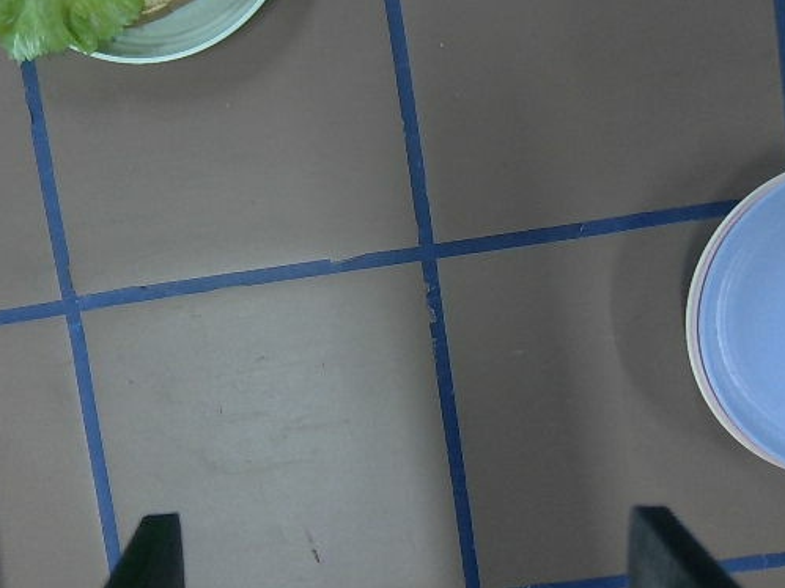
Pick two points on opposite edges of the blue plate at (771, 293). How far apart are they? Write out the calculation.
Physical size ≈ 16.6 cm
Edges: (769, 191), (769, 456)
Size in pixels = 456 − 191 = 265 px
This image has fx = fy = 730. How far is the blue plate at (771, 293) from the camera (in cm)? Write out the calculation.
Depth = focal length × physical size ÷ size in pixels = 730 × 16.6 ÷ 265 = 45.7 cm
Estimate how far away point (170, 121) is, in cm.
48.3
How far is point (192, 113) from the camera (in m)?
0.482
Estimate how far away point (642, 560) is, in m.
0.140
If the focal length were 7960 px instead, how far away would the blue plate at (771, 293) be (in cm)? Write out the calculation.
Depth = focal length × physical size ÷ size in pixels = 7960 × 16.6 ÷ 265 = 498.6 cm
